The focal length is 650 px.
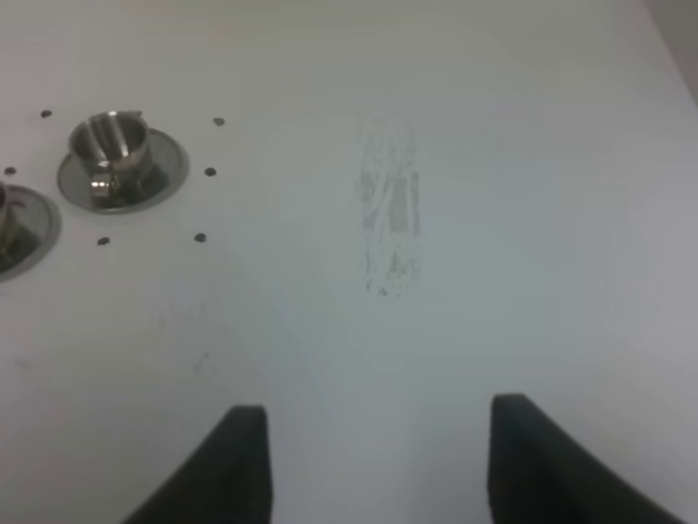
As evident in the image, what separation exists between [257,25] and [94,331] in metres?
0.347

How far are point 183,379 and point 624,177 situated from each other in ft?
1.092

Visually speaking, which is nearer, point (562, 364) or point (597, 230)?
point (562, 364)

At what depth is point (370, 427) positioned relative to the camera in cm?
35.8

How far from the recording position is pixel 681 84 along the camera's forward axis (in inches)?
21.19

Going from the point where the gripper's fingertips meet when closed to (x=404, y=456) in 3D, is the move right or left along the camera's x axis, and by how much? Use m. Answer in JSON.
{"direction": "right", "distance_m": 0.026}

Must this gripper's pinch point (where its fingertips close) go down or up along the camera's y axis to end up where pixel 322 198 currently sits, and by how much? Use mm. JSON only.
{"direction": "up", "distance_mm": 80}

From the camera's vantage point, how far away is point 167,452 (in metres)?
0.354

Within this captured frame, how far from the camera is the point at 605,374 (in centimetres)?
37.4

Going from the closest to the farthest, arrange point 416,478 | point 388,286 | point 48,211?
point 416,478
point 388,286
point 48,211

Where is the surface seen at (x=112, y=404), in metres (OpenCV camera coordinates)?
(-0.132, 0.078, 0.373)

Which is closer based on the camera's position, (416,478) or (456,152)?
(416,478)

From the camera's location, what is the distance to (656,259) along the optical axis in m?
0.425

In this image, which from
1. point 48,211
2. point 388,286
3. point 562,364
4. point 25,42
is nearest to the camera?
point 562,364

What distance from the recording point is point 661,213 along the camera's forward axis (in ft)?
1.477

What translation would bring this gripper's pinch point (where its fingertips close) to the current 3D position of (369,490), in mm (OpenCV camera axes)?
(7, 83, 217)

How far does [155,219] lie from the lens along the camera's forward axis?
0.464 m

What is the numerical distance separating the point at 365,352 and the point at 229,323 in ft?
0.284

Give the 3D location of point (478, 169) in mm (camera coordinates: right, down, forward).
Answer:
(97, -71, 484)

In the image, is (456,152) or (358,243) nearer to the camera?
(358,243)

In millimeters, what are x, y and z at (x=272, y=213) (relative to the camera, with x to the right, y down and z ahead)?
(-53, -37, 464)

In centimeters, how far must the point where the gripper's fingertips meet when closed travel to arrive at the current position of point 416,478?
23.5

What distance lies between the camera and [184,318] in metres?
0.409

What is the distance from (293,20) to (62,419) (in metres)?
0.420

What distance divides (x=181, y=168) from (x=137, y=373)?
174mm

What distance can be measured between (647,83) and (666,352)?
0.262 metres

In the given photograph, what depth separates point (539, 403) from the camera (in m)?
0.364
